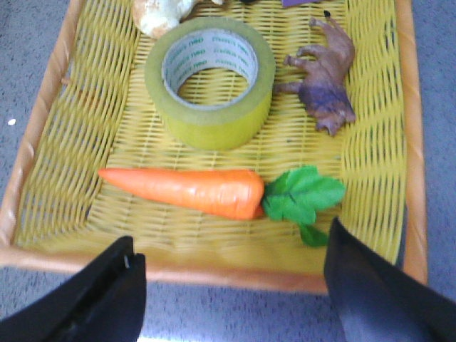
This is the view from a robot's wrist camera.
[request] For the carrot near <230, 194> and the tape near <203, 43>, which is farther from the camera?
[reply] tape
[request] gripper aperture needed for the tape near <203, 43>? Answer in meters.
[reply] 0.11
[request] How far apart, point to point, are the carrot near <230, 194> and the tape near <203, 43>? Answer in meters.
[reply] 0.15
